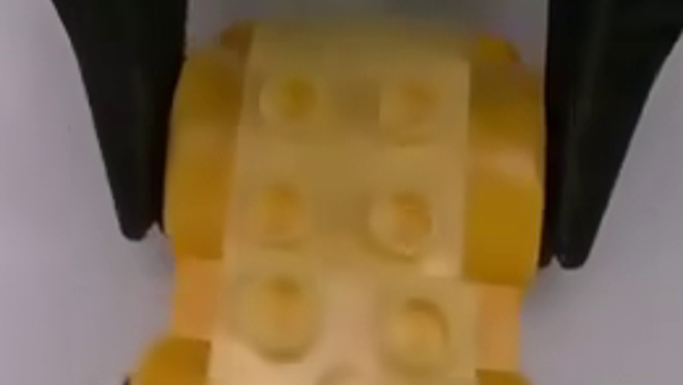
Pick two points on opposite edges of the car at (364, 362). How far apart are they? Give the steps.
Physical span ~ 5.1 cm
Edges: (140, 362), (516, 362)
Apparent span = 516 - 140 = 376 px
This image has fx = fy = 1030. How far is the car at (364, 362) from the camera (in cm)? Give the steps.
Depth = focal length * physical span / apparent span = 1030 * 5.1 / 376 = 14.0 cm
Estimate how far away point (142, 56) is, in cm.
14.3
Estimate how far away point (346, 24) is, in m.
0.151
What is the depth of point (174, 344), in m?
0.141
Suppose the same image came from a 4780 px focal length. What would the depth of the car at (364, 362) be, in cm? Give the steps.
Depth = focal length * physical span / apparent span = 4780 * 5.1 / 376 = 64.8 cm
